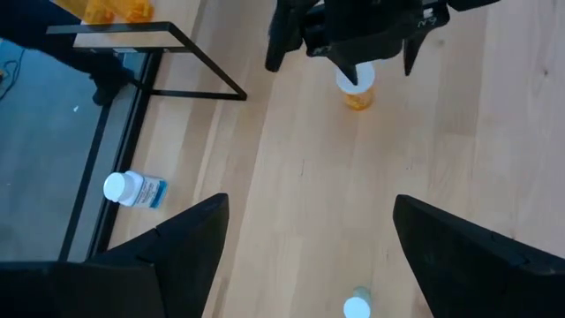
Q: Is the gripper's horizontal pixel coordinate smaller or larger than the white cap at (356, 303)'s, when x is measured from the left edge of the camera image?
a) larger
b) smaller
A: b
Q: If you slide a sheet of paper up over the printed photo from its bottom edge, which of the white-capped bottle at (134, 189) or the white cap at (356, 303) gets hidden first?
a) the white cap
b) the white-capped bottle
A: a
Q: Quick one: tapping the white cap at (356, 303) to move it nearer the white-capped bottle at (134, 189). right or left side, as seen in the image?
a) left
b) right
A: b
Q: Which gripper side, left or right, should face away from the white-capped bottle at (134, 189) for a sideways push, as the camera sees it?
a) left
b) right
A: b
